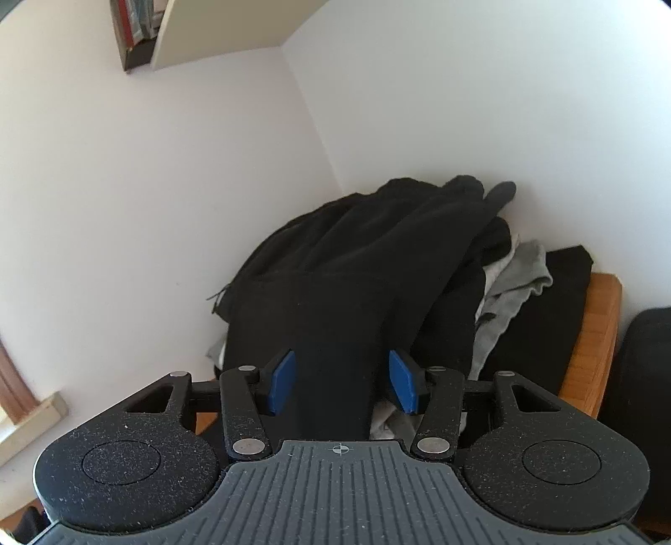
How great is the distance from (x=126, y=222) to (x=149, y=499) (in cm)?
39.8

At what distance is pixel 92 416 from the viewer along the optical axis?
0.304m

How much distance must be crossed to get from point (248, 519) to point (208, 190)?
428mm

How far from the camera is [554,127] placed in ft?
0.832

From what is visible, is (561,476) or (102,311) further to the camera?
(102,311)

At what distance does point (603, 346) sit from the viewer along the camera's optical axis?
0.180 m

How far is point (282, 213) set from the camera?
0.460 metres

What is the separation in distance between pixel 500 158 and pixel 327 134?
0.283 m

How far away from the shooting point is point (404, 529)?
39 mm

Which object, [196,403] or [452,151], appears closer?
[196,403]

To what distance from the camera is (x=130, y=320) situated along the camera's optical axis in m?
0.342

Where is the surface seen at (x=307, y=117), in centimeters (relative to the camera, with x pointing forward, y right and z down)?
(47.1, -5.7, -28.6)

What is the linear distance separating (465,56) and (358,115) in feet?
0.628

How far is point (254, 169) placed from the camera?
428mm

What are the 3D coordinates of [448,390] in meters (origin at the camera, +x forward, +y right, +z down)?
(0.079, 0.029, 0.028)

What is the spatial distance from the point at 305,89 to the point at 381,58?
154 millimetres

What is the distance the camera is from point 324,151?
49.5cm

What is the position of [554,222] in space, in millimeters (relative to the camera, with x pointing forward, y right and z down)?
(304, 250, -77)

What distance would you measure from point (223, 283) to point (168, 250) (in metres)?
0.090

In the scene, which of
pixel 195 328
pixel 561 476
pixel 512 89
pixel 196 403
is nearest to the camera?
pixel 561 476

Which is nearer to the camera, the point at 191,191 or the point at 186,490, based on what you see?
the point at 186,490

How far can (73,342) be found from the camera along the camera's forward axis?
0.292 m

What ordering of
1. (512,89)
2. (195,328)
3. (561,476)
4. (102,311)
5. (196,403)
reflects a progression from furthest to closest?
(195,328) → (102,311) → (512,89) → (196,403) → (561,476)
